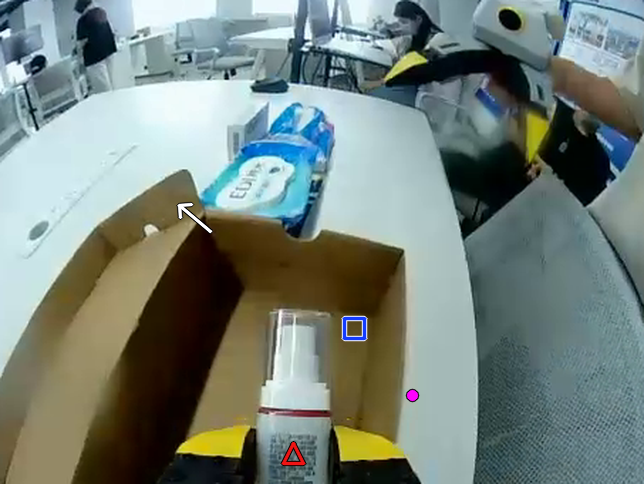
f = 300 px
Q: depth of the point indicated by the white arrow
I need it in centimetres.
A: I'd estimate 22.3 centimeters.
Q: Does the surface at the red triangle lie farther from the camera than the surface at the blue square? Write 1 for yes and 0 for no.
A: 0
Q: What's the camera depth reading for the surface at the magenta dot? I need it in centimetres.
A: It's roughly 22.3 centimeters from the lens.
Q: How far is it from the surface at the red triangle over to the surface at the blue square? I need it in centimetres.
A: 17.8 centimeters or so.
